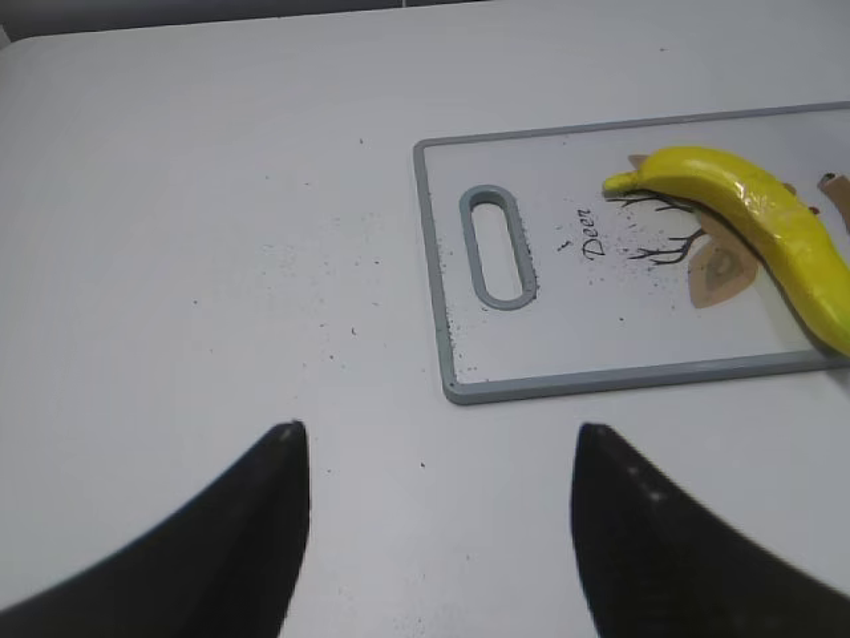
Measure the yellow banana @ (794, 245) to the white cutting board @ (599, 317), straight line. 12.0 cm
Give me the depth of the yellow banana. 38.7 cm
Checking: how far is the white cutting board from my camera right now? 39.4 cm
